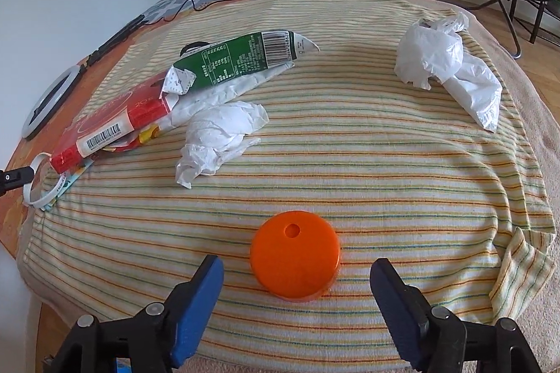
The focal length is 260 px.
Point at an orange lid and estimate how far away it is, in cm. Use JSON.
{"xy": [295, 260], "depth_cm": 11.8}
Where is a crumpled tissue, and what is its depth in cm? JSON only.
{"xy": [216, 139], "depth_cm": 15.7}
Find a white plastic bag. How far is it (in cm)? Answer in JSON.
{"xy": [450, 64], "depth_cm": 16.4}
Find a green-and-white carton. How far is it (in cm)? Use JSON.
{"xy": [241, 57], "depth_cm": 19.7}
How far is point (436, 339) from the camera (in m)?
0.058
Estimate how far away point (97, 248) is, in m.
0.163
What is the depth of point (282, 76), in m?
0.224
